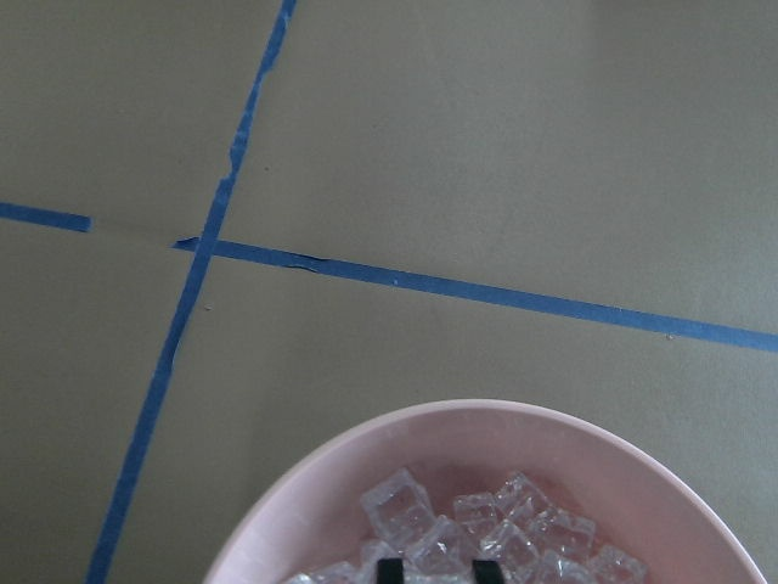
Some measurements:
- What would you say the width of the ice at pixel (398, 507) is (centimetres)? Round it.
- 3 cm
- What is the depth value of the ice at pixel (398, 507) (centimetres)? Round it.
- 25 cm
